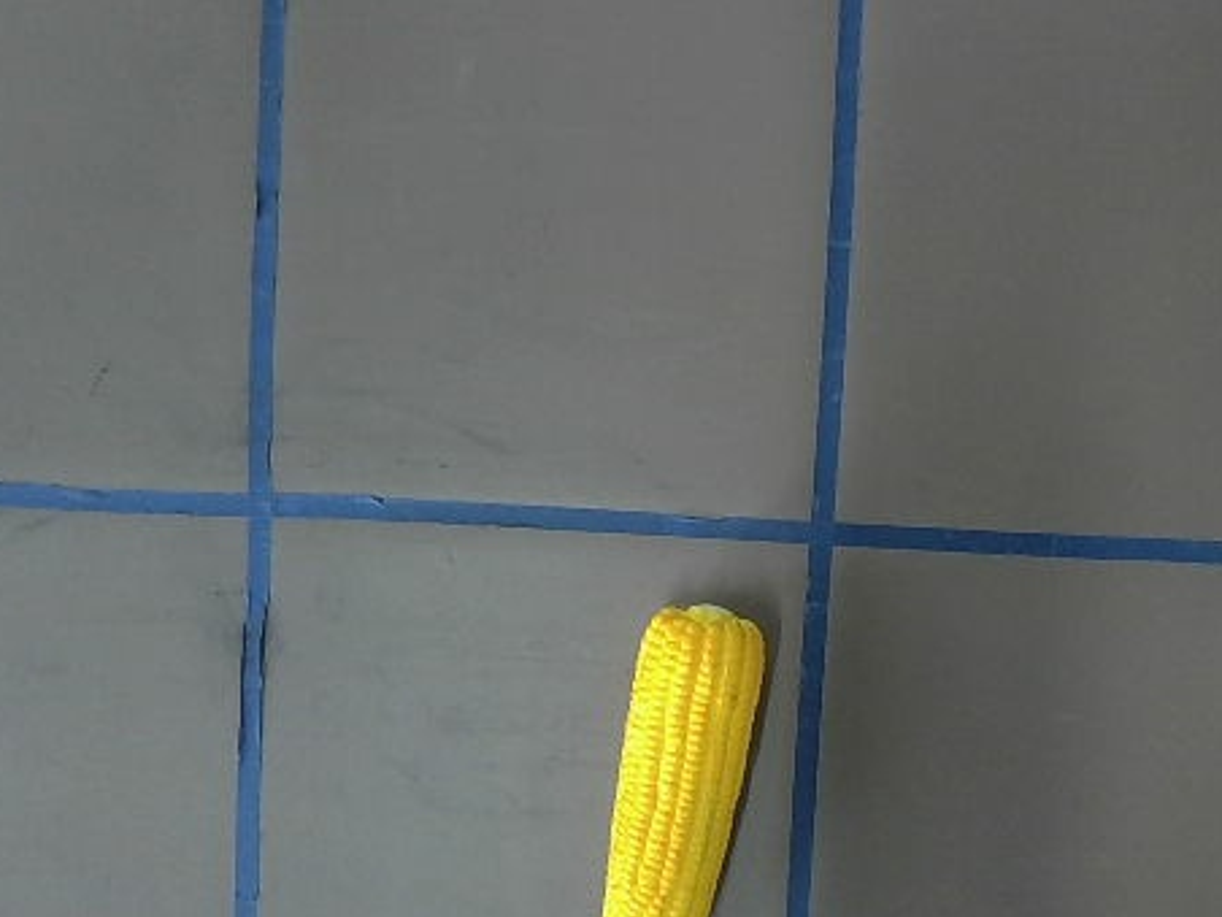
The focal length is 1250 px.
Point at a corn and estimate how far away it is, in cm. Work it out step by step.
Location: (701, 653)
Edge pixels: (613, 813), (728, 835)
Apparent size = √((728 − 613)² + (835 − 813)²) = 117 px
Real size ≈ 4.7 cm
Distance = focal length × real size ÷ apparent size = 1250 × 4.7 ÷ 117 = 50.2 cm
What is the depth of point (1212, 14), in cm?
51.4
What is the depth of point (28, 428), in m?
0.533
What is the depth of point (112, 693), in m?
0.540
